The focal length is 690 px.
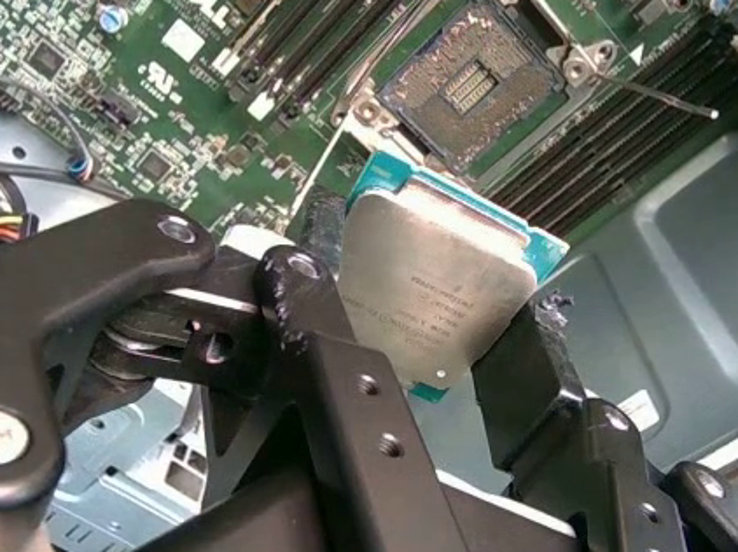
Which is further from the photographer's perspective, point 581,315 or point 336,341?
point 581,315

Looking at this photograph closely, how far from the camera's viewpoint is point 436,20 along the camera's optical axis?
10.74 inches

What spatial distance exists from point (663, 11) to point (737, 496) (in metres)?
0.219

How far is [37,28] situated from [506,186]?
0.204 meters

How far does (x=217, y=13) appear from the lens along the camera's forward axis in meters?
0.277

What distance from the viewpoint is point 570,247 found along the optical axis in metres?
0.324

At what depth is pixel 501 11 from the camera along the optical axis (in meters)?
0.270

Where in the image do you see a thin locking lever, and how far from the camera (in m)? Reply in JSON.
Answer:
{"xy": [670, 98], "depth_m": 0.287}

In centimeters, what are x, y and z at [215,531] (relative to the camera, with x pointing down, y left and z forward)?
(2.5, 1.5, 6.7)

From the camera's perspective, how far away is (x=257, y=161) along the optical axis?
0.308 m

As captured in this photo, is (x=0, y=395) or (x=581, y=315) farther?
(x=581, y=315)

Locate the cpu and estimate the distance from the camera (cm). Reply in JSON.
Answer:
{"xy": [434, 296], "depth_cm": 14.2}

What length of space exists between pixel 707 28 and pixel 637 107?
0.124 feet

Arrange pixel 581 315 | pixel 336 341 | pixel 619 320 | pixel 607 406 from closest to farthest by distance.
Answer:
pixel 336 341
pixel 607 406
pixel 619 320
pixel 581 315

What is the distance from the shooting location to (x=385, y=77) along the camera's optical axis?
0.284 m

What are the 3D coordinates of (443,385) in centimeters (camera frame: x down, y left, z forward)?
(2.5, -1.7, 15.6)

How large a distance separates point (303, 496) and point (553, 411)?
0.205ft

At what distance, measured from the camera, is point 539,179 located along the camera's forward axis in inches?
12.04

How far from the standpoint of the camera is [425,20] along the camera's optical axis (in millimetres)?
273

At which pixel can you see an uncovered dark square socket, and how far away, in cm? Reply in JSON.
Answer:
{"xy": [481, 77], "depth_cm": 28.4}
